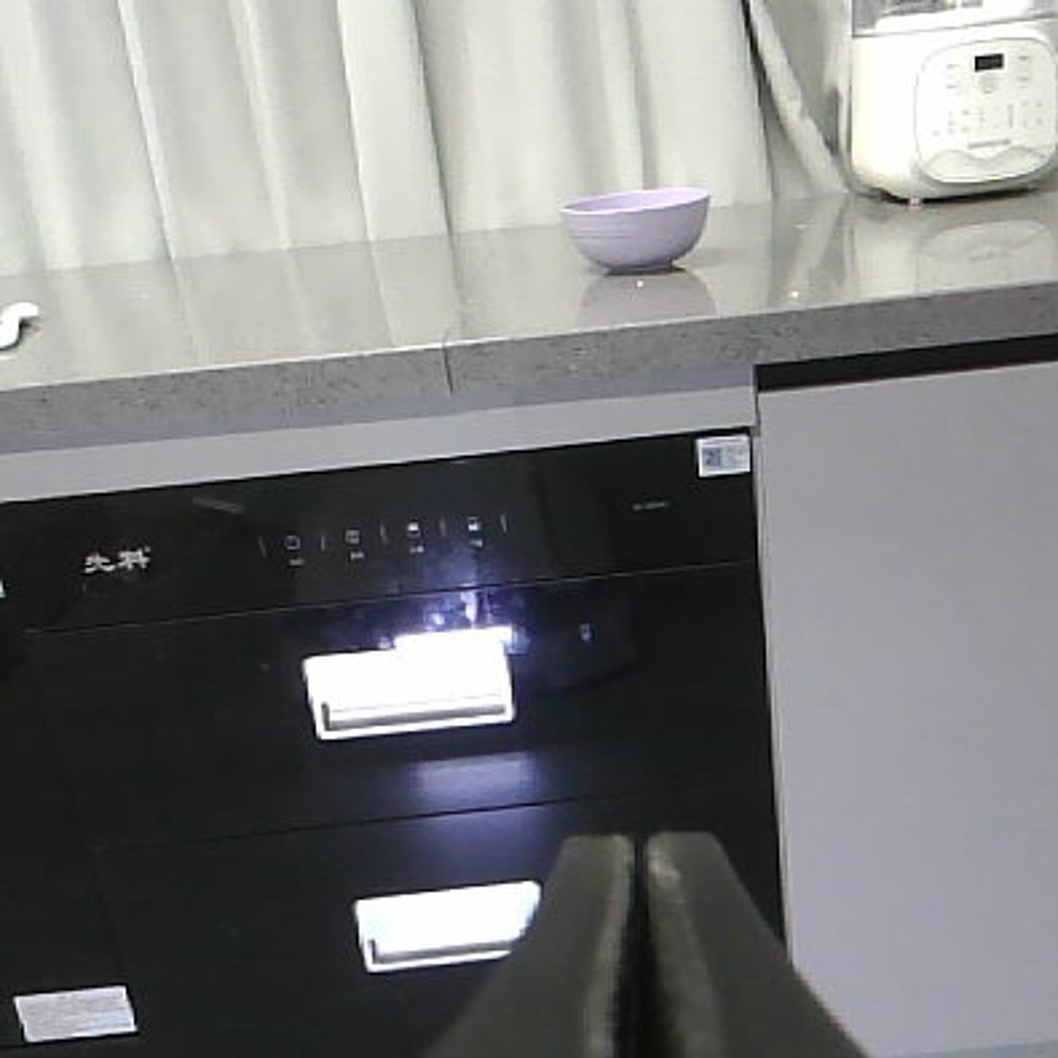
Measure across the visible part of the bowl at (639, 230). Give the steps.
True size: about 11.0 cm
Edges: (575, 239), (702, 223)
Size in the image = sqrt((702 - 575)^2 + (239 - 223)^2) = 128 px
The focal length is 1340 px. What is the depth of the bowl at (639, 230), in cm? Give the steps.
Distance from the camera = focal length * true size / size in the image = 1340 * 11.0 / 128 = 115.2 cm
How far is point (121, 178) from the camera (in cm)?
153.5
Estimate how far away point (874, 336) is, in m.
1.00
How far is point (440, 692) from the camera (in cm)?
111.9
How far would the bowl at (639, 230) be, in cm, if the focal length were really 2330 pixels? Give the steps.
Distance from the camera = focal length * true size / size in the image = 2330 * 11.0 / 128 = 200.2 cm
